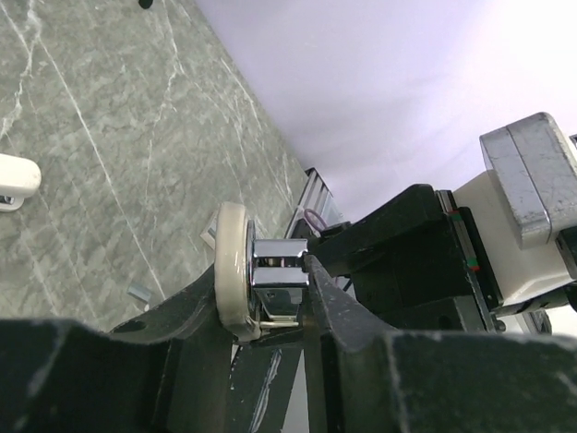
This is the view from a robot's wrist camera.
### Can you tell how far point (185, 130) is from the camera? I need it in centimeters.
52.5 centimeters

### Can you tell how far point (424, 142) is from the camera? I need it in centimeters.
77.3 centimeters

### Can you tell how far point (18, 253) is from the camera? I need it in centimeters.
29.5 centimeters

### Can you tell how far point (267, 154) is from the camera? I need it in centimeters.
70.7 centimeters

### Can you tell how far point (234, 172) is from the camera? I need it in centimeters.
59.3 centimeters

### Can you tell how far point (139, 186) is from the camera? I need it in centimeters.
42.3 centimeters

